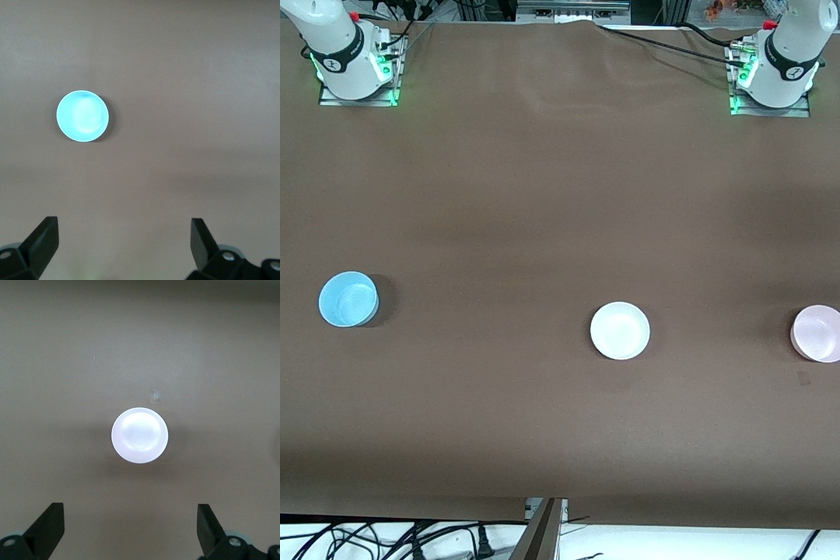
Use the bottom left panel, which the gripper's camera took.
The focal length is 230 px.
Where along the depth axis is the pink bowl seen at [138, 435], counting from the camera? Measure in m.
0.52
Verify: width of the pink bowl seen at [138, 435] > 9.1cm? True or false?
True
